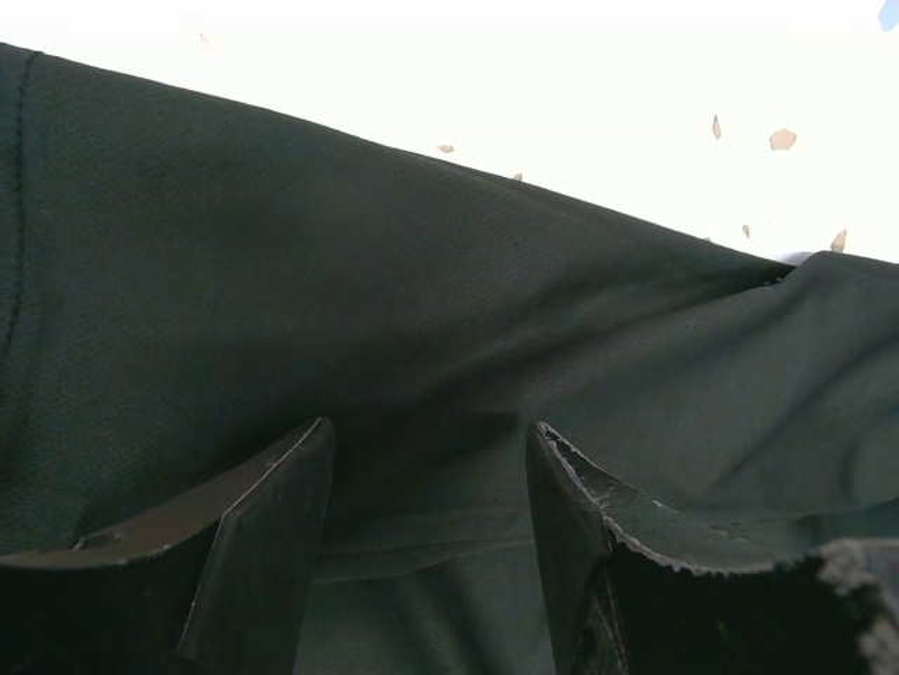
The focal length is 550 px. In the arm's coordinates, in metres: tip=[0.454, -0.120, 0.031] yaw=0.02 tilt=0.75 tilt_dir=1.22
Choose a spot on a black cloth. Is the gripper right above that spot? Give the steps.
Black cloth: pixel (217, 260)
Spot straight below the gripper: (418, 421)
Offset right in the image ≈ -0.051 m
Offset up in the image ≈ 0.045 m
Image right, in the arm's axes = (cos(yaw), sin(yaw)) = (cos(0.02), sin(0.02)) = (1.000, 0.020)
Image up, in the arm's axes = (-sin(yaw), cos(yaw)) = (-0.020, 1.000)
Move = offset right · image right + offset up · image up = -0.051 · (1.000, 0.020) + 0.045 · (-0.020, 1.000) = (-0.052, 0.044) m
Target = tip + move = (0.454, -0.120) + (-0.052, 0.044) = (0.402, -0.076) m
Length of the move = √((-0.052)² + 0.044²) = 0.068 m
Lined up (within 0.02 m)? 0.068 ≥ 0.02, so no
